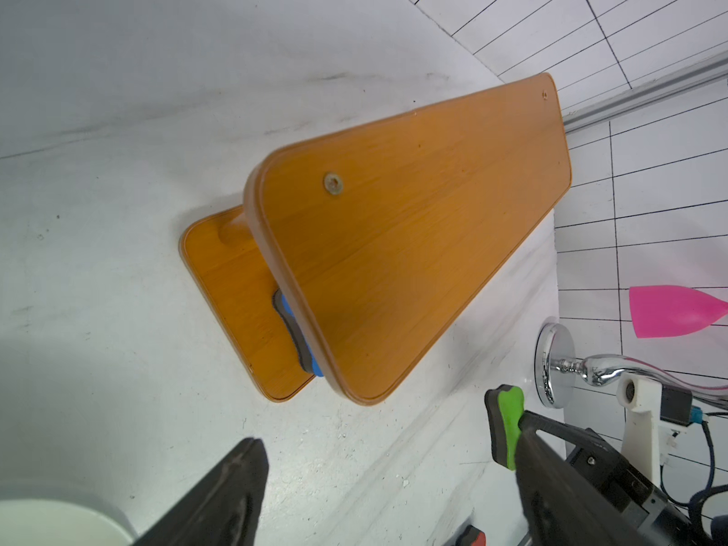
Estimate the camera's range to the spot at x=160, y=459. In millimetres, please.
197

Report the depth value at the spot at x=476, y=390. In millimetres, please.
417

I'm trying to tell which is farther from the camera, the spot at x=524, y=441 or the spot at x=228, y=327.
spot at x=228, y=327

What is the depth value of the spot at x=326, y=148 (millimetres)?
112

